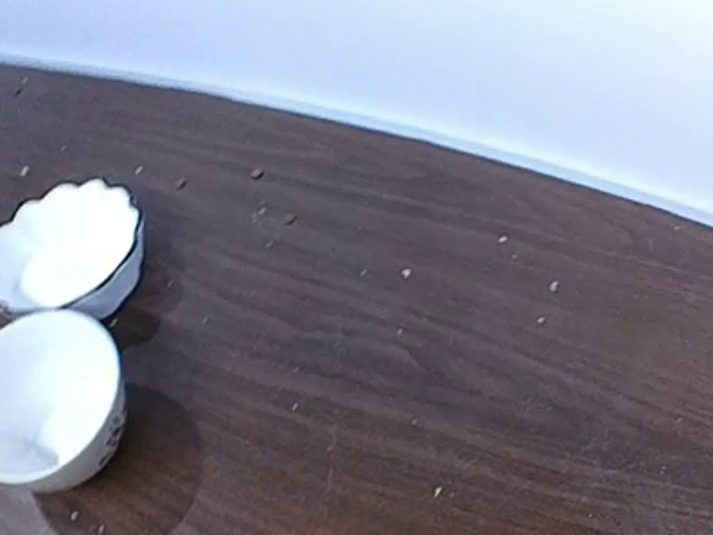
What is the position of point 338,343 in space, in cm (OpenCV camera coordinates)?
(-1.2, 5.2, 41.7)

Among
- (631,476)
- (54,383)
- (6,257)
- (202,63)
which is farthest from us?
(202,63)

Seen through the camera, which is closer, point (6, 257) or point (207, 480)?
point (207, 480)

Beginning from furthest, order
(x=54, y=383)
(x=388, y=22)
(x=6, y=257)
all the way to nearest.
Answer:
(x=388, y=22)
(x=6, y=257)
(x=54, y=383)

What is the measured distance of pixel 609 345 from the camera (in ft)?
1.336

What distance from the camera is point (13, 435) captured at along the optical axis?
344 mm

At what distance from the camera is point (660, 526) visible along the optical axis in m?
0.316

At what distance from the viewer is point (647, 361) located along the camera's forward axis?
0.396 m

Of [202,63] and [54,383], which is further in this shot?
[202,63]

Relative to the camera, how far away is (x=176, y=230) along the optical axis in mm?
496

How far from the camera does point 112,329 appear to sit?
431 mm

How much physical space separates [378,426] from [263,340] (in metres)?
0.103

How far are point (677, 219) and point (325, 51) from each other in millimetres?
368

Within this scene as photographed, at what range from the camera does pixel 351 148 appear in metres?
0.560

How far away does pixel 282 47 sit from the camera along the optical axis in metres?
0.589

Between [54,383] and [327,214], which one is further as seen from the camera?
[327,214]

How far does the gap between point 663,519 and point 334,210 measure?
34.3 centimetres

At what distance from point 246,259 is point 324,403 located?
142mm

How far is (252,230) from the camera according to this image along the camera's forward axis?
1.614ft

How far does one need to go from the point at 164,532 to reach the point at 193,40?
0.512m

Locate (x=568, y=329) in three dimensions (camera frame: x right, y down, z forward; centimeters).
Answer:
(15.2, 4.4, 41.9)

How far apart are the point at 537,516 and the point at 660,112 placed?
1.144ft

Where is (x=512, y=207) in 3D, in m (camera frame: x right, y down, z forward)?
(0.132, -0.052, 0.504)
